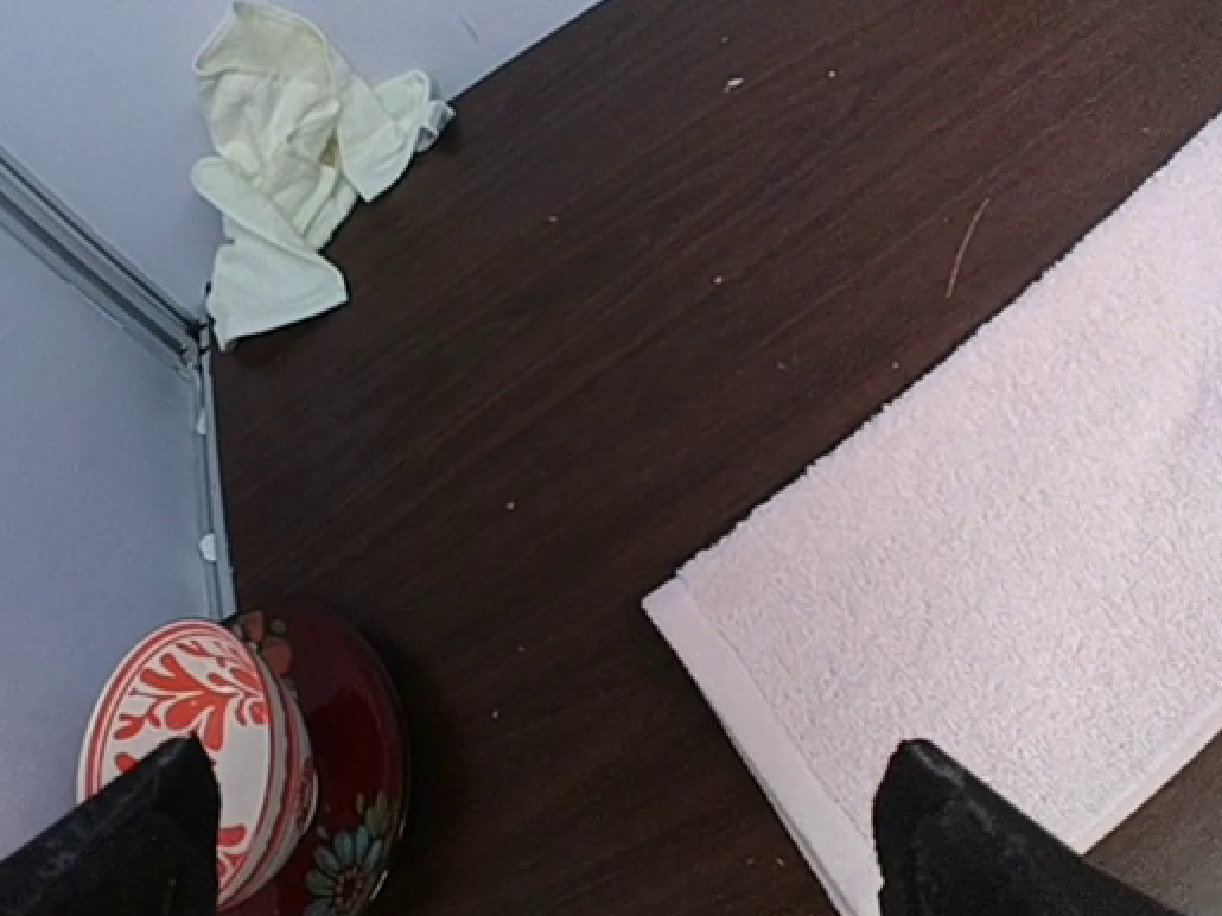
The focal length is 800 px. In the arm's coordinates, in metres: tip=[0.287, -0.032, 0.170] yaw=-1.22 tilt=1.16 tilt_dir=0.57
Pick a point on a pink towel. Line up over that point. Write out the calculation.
Pink towel: at (1021, 575)
Where the gripper would land: (784, 859)
Offset right in the picture ≈ 0.088 m
Offset up in the picture ≈ 0.071 m
Picture right, in the arm's axes = (cos(yaw), sin(yaw)) = (cos(-1.22), sin(-1.22)) = (0.344, -0.939)
Picture up, in the arm's axes = (-sin(yaw), cos(yaw)) = (0.939, 0.344)
Move = offset right · picture right + offset up · picture up = 0.088 · (0.344, -0.939) + 0.071 · (0.939, 0.344) = (0.097, -0.058) m
New position = tip + move = (0.287, -0.032) + (0.097, -0.058) = (0.384, -0.090) m
Length of the move = √(0.097² + (-0.058)²) = 0.113 m
Lined up already (within 0.02 m)? 0.113 ≥ 0.02, so no
